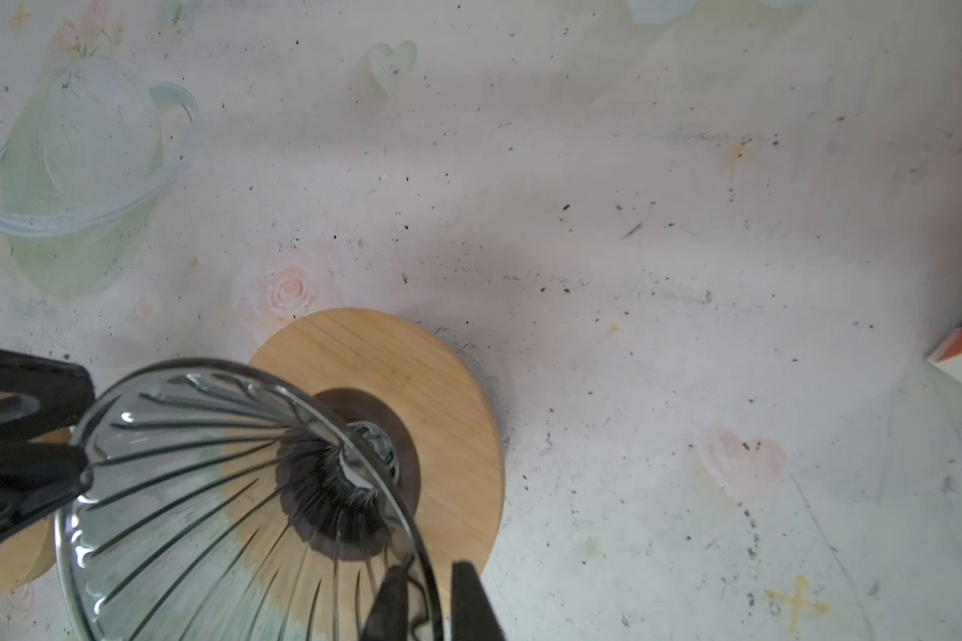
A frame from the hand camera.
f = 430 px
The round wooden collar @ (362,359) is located 9 cm from the end effector's fingertips.
